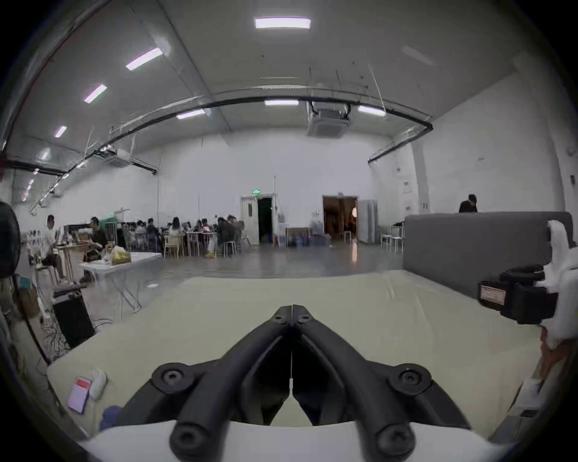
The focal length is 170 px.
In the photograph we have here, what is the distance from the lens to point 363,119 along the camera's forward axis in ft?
19.824

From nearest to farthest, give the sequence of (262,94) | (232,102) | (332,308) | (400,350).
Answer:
(400,350) → (332,308) → (232,102) → (262,94)

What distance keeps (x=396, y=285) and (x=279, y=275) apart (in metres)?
2.539

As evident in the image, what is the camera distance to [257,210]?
7.222 meters

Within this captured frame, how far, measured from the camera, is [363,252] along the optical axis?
517.4cm

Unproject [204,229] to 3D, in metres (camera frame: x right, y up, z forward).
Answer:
(-2.610, 0.074, 4.856)

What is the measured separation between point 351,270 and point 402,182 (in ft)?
21.284

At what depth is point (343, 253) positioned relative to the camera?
17.272 ft

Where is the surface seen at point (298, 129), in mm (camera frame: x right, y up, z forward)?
(436, 4766, 7050)

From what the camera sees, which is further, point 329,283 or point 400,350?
point 329,283

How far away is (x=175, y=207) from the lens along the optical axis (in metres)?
6.898

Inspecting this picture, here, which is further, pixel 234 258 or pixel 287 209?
pixel 287 209

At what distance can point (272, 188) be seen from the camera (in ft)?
23.506

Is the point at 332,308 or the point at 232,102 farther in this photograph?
the point at 232,102

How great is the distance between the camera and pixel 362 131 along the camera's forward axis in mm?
7081

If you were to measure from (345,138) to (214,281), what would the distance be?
833.3cm

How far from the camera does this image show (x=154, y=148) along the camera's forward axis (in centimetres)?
660.4

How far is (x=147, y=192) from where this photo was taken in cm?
671.1

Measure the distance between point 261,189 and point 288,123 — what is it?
3.298 meters

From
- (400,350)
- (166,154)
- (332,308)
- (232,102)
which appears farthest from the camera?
(166,154)

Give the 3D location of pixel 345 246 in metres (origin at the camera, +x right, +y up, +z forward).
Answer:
(2.156, -0.580, 6.361)

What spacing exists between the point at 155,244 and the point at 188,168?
4091mm

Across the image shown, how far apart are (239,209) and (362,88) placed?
6.616 metres
